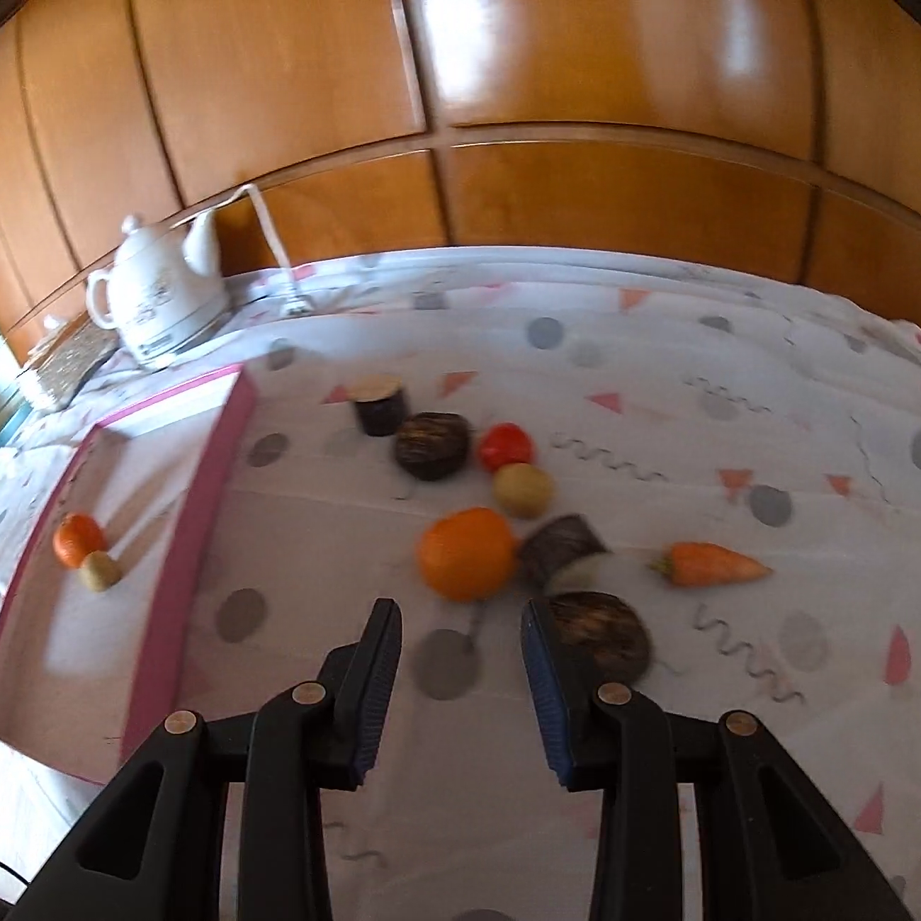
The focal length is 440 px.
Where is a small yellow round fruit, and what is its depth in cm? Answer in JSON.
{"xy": [523, 490], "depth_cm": 20.1}
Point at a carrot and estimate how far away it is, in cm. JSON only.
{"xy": [688, 564], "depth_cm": 16.5}
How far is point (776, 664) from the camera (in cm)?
14.2
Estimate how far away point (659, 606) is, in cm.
17.2
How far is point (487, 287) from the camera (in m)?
0.32
